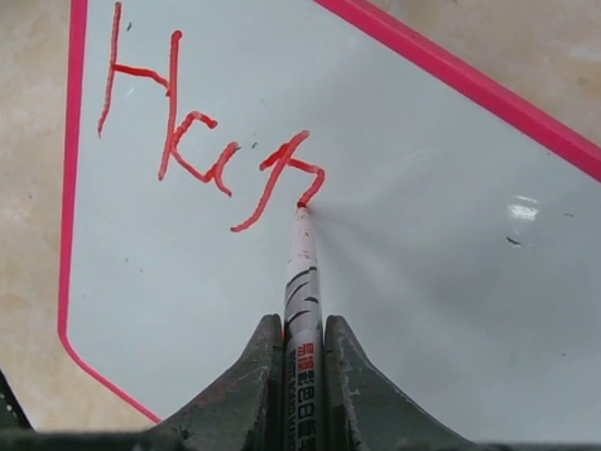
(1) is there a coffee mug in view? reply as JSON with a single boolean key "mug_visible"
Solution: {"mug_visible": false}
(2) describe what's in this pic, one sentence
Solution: A dark gripper holds a white marker with its tip against a pink-edged whiteboard that has red handwritten strokes on it.
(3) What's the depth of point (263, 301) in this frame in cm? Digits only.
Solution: 22.8
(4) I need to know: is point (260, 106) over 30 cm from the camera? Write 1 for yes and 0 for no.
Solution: 0
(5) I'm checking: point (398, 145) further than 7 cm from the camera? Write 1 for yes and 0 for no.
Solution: 1
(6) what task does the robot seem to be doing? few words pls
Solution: Writing on a whiteboard
